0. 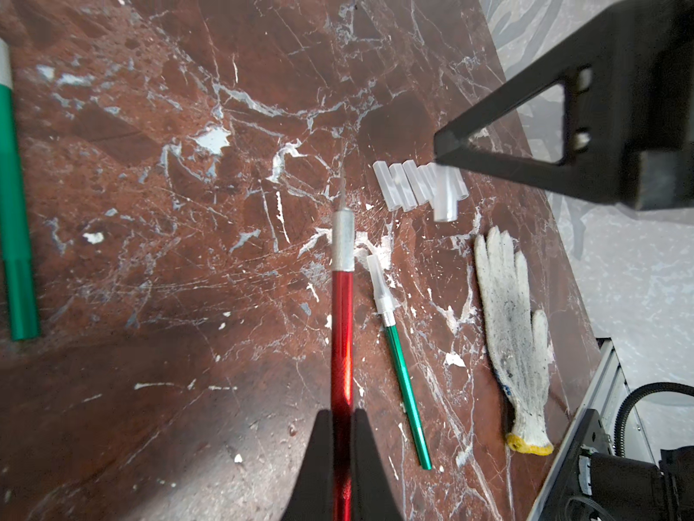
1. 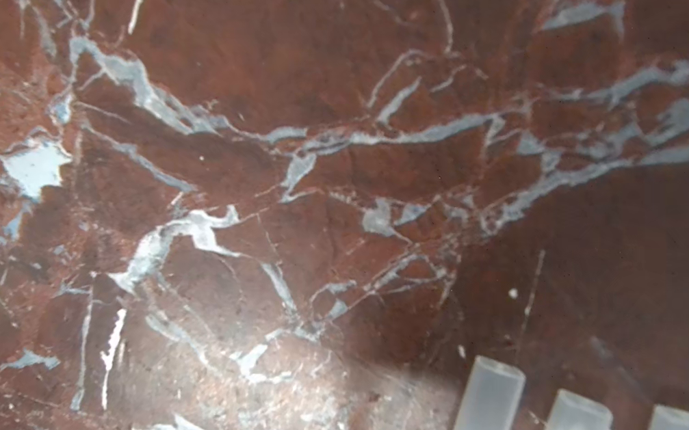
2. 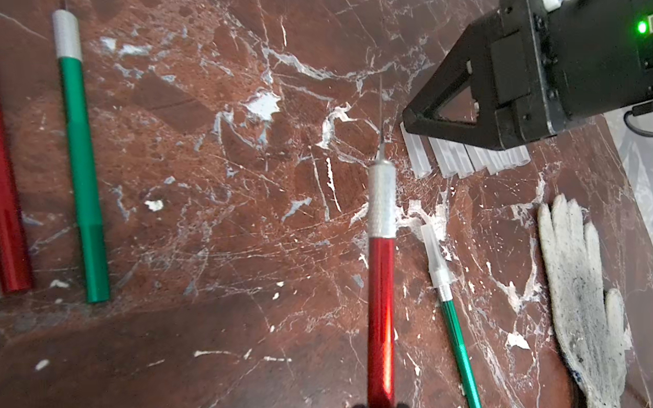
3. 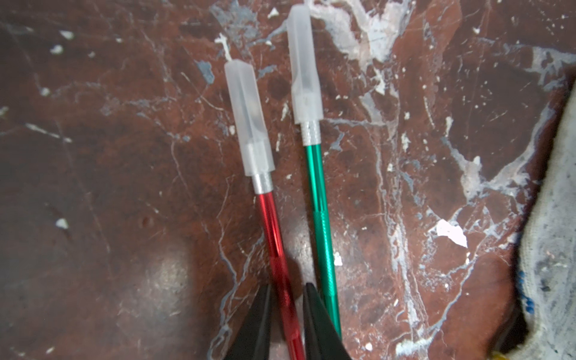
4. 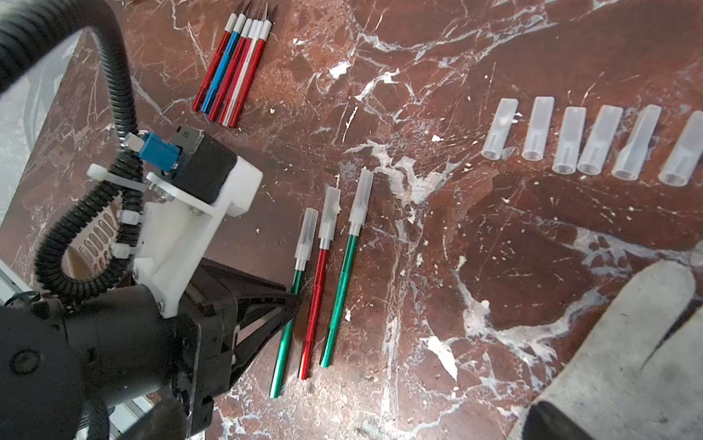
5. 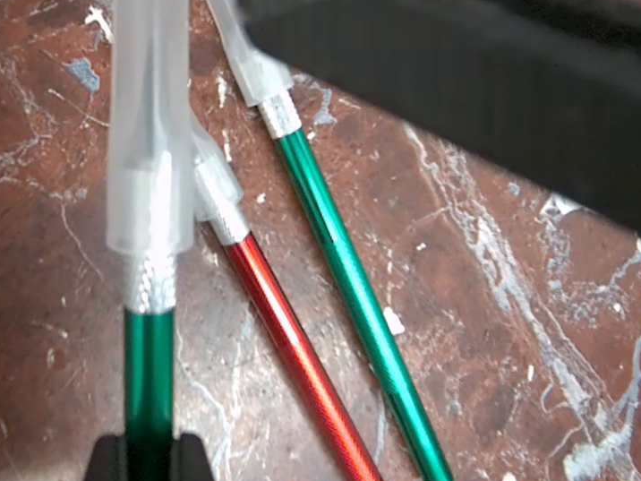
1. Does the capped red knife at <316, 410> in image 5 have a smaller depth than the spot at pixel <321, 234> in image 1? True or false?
false
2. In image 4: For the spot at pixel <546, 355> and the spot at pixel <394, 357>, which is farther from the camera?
the spot at pixel <394, 357>
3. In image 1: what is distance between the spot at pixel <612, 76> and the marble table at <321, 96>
about 6.4 centimeters
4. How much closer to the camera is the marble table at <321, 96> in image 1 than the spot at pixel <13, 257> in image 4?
40.9 centimeters
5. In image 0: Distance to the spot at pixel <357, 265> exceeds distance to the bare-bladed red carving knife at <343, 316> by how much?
about 11.6 centimeters
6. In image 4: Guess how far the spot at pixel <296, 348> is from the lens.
about 27.9 centimeters
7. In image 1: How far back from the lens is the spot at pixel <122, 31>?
about 11.6 centimeters
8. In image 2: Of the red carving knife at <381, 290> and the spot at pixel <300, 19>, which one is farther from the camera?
the spot at pixel <300, 19>
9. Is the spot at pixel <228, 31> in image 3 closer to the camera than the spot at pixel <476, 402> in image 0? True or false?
true
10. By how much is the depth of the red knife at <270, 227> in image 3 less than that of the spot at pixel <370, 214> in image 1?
2.8 centimeters
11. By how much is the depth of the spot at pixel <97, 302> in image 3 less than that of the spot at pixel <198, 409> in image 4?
10.5 centimeters
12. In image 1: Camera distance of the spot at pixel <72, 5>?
about 11.7 centimeters
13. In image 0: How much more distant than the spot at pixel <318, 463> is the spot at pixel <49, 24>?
about 5.8 centimeters
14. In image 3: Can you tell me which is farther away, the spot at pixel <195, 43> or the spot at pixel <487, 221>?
the spot at pixel <487, 221>
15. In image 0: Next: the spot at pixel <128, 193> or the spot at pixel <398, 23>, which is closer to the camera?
the spot at pixel <128, 193>
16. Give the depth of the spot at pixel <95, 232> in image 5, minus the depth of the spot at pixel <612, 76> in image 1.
3.2 centimeters
